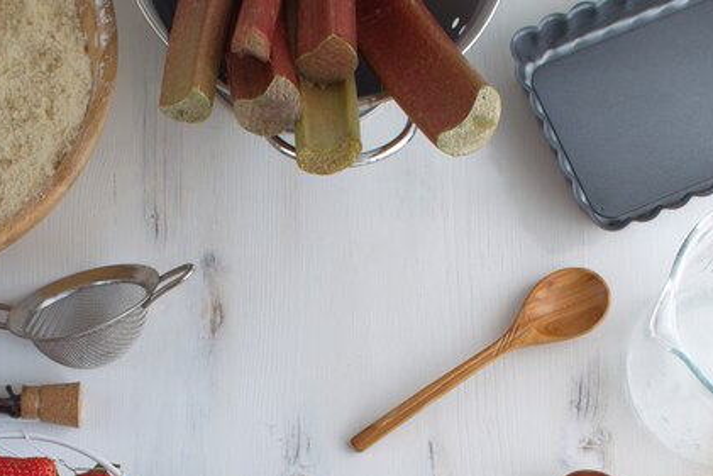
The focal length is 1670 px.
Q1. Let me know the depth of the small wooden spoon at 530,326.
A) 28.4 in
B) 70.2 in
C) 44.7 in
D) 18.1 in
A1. A)

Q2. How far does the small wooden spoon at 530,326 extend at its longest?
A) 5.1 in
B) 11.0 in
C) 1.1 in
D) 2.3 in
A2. A)

